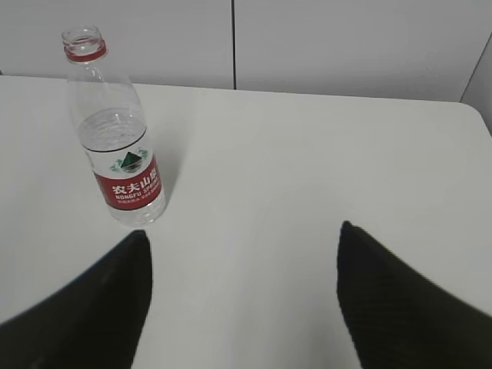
- Measure the width of the bottle from the image.
1) 6.2 centimeters 2) 12.9 centimeters 3) 1.4 centimeters 4) 3.0 centimeters
- 1)
- Find the depth of the bottle.
1) 19.3 centimeters 2) 34.9 centimeters
- 2)
